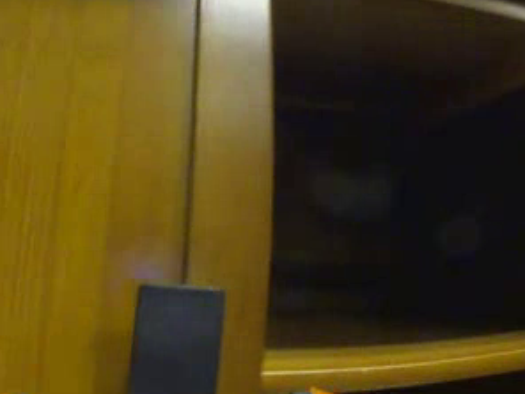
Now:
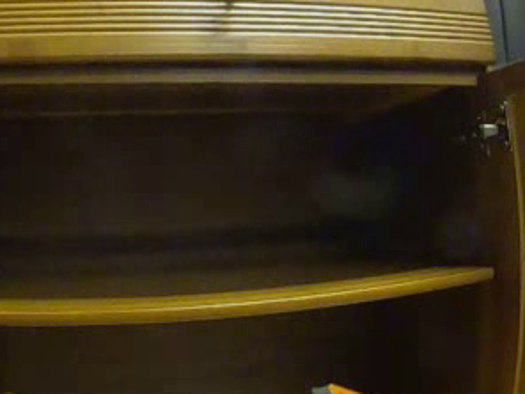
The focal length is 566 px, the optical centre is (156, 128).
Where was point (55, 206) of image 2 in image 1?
out of view
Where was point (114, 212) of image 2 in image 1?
hidden
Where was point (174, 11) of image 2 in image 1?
out of view
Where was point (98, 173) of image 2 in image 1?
hidden
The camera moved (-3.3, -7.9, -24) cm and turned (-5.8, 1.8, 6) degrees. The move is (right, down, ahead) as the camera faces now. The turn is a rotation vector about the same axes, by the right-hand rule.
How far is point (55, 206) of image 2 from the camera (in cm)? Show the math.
Same point in image 1: out of view, so can't triangulate
Depth by eye ≈ 80.0 cm
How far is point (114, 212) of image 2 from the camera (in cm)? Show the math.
Same point in image 1: hidden, so can't triangulate
Depth by eye ≈ 81.1 cm
